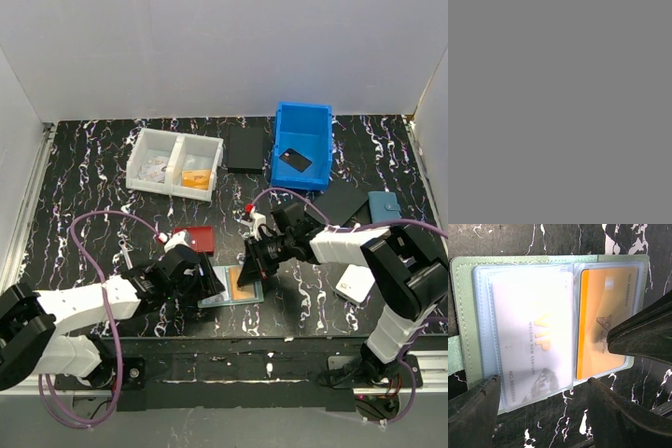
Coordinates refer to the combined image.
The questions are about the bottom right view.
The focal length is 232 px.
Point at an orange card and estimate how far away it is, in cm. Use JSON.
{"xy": [595, 304], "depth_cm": 17.2}
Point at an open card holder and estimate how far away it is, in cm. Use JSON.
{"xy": [463, 304], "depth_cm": 12.4}
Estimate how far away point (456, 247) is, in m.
0.117
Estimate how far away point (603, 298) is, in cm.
17.4
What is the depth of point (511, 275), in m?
0.131
